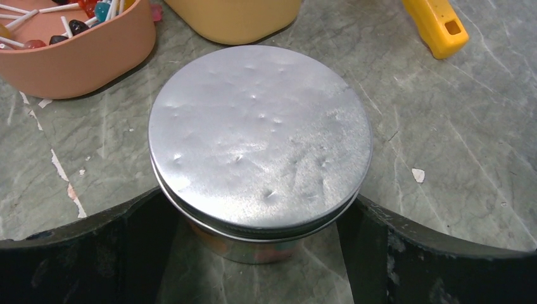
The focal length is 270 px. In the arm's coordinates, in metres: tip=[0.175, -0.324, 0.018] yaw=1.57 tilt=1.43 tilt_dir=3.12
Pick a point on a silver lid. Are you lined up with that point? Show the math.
Silver lid: pixel (261, 142)
Spot straight below the gripper: (256, 185)
Offset right in the image ≈ -0.004 m
Offset up in the image ≈ -0.010 m (measured parallel to the ground, though from here the point appears above the landing spot)
Image right, in the arm's axes = (cos(yaw), sin(yaw)) = (cos(1.57), sin(1.57)) = (0.001, 1.000)
Image up, in the arm's axes = (-sin(yaw), cos(yaw)) = (-1.000, 0.001)
Move = offset right × image right + offset up × image up = -0.004 × (0.001, 1.000) + (-0.010) × (-1.000, 0.001) = (0.010, -0.004) m
New position = tip + move = (0.175, -0.324) + (0.010, -0.004) = (0.185, -0.328) m
Distance to move = √(0.010² + (-0.004)²) = 0.011 m
Lined up (within 0.02 m)? 0.011 < 0.02, so yes
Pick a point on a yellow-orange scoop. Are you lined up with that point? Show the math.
Yellow-orange scoop: pixel (442, 31)
Spot straight below the gripper: (256, 185)
Offset right in the image ≈ 0.143 m
Offset up in the image ≈ 0.134 m
Image right, in the arm's axes = (cos(yaw), sin(yaw)) = (cos(1.57), sin(1.57)) = (0.001, 1.000)
Image up, in the arm's axes = (-sin(yaw), cos(yaw)) = (-1.000, 0.001)
Move = offset right × image right + offset up × image up = 0.143 × (0.001, 1.000) + 0.134 × (-1.000, 0.001) = (-0.134, 0.143) m
New position = tip + move = (0.175, -0.324) + (-0.134, 0.143) = (0.041, -0.181) m
Distance to move = √((-0.134)² + 0.143²) = 0.196 m
Lined up (within 0.02 m)? 0.196 ≥ 0.02, so no
